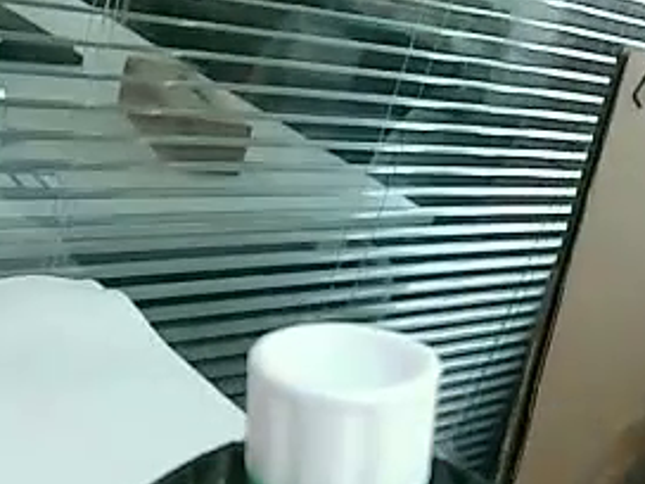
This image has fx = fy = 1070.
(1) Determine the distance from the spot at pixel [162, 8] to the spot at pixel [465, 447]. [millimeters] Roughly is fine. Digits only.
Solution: 665
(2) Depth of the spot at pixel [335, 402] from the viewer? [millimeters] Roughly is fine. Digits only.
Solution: 115
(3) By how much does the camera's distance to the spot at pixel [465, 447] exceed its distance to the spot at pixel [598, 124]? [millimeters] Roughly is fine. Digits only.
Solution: 174
